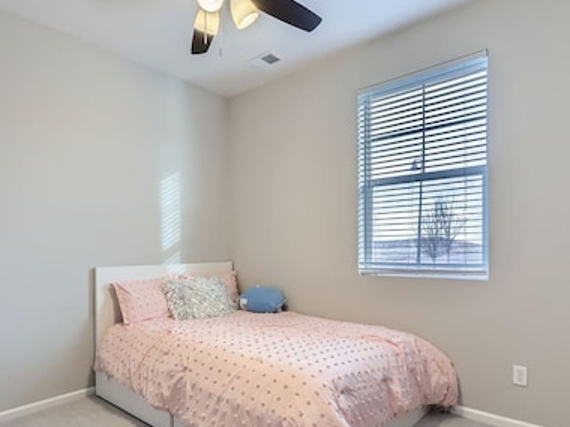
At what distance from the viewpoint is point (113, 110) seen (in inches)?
120

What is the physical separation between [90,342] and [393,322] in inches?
88.4

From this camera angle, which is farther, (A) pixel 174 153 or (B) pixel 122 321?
(A) pixel 174 153

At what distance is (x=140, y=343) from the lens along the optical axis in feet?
8.06

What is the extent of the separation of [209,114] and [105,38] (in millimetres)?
1209

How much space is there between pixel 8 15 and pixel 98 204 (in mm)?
1336

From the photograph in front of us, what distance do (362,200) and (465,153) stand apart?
2.48ft

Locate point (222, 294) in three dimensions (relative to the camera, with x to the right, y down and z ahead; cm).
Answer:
(-55, 71, 334)

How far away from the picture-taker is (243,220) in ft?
12.8

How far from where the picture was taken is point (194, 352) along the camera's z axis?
212cm

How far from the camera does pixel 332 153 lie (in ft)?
11.0

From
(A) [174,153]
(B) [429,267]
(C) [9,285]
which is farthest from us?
(A) [174,153]

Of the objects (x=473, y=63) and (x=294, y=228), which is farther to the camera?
(x=294, y=228)

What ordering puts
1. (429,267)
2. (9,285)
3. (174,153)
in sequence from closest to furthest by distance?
(9,285), (429,267), (174,153)

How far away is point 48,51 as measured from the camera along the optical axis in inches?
106

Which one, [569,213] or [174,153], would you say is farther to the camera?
[174,153]

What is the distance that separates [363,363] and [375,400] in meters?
0.18

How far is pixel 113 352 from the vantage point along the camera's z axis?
2588mm

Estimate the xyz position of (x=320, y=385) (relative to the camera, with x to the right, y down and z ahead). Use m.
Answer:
(0.14, 0.74, 1.66)

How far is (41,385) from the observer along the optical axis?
2.46 metres

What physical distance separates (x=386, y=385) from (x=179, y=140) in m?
2.62

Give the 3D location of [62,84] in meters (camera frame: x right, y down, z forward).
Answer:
(-1.60, -0.91, 2.74)

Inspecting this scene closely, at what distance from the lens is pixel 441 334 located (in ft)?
8.91
